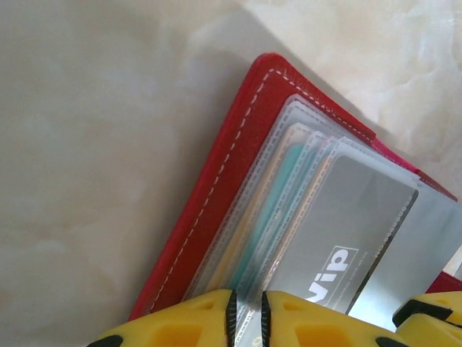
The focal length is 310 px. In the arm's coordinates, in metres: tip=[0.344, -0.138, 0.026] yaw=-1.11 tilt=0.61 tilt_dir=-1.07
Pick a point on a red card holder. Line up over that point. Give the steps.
Red card holder: pixel (271, 80)
Spot straight below the gripper: (248, 304)
Gap right in the image: about 0.005 m
Gap up in the image: about 0.064 m
Image right, in the arm's axes = (cos(yaw), sin(yaw)) = (cos(-1.11), sin(-1.11)) = (0.445, -0.896)
Image up, in the arm's axes = (-sin(yaw), cos(yaw)) = (0.896, 0.445)
Move = gap right * image right + gap up * image up = 0.005 * (0.445, -0.896) + 0.064 * (0.896, 0.445) = (0.060, 0.024) m
New position = tip + move = (0.344, -0.138) + (0.060, 0.024) = (0.404, -0.114) m
Distance to move = sqrt(0.060^2 + 0.024^2) = 0.065 m
Lined up before moving (within 0.02 m)? 0.065 >= 0.02, so no
